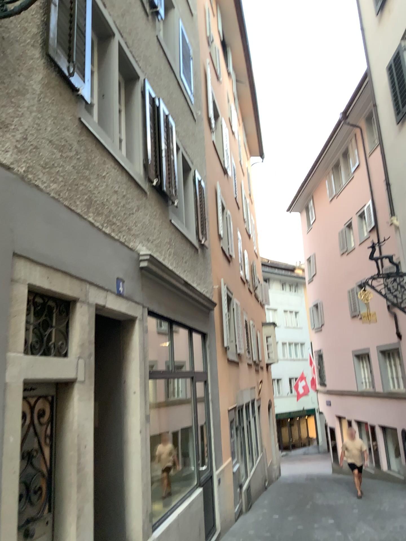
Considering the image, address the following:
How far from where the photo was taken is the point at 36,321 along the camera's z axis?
304 centimetres

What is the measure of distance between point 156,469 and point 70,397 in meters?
1.78

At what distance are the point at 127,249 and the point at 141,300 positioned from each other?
1.88 ft

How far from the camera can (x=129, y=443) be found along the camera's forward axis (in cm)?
433

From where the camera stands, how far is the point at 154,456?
14.9ft

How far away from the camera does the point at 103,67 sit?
15.0ft

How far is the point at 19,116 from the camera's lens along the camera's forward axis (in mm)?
2861

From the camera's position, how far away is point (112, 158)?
4.32m

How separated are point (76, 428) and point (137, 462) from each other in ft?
4.46

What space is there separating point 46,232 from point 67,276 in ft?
1.28

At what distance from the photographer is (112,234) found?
13.4 feet

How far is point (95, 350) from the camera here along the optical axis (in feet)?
14.5

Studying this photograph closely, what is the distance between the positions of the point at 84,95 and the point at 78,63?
0.78 feet

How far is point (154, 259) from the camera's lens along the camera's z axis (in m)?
4.92

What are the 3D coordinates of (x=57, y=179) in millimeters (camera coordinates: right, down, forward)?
(-1062, -647, 3270)

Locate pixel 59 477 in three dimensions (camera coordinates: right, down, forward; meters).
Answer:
(-0.98, 1.42, 3.07)

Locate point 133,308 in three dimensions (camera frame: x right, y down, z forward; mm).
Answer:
(-680, 381, 4348)
